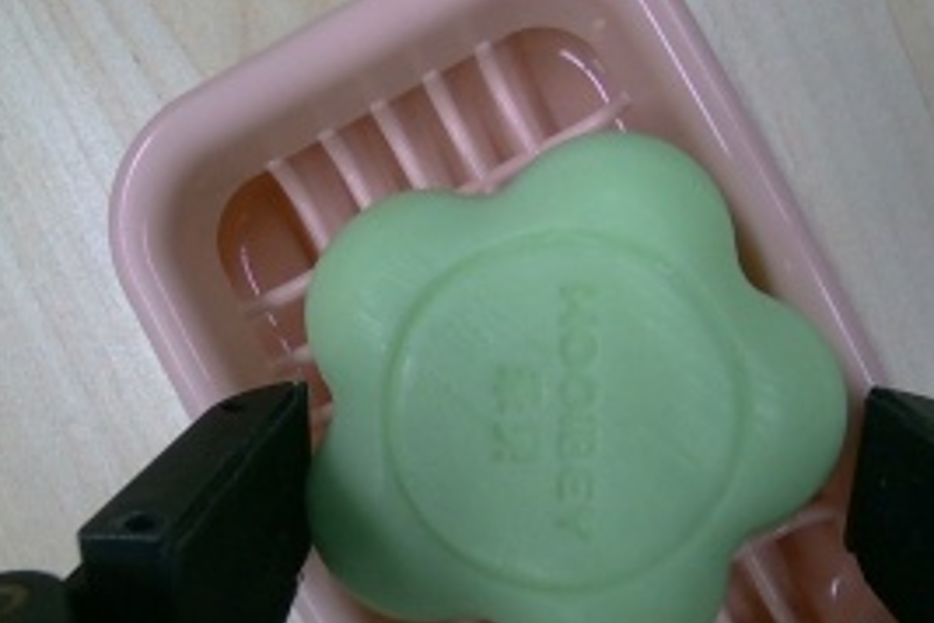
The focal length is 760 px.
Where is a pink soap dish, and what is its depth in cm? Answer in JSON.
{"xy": [225, 222], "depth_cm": 11.0}
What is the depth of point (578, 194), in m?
0.082
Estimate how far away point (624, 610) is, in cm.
8.2
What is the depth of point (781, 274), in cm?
10.1
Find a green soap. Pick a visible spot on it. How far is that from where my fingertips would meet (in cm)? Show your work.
Where the fingertips would meet: at (566, 414), depth: about 11.2 cm
Green soap: at (592, 397), depth: about 8.1 cm
Ahead = object depth - fingertip depth = 8.1 - 11.2 = -3.1 cm
Right of the fingertips: about 0.0 cm
Down from the fingertips: about -0.4 cm
Total distance = sqrt(ahead^2 + right^2 + down^2) = sqrt((-3.1)^2 + 0.0^2 + (-0.4)^2) = 3.1 cm
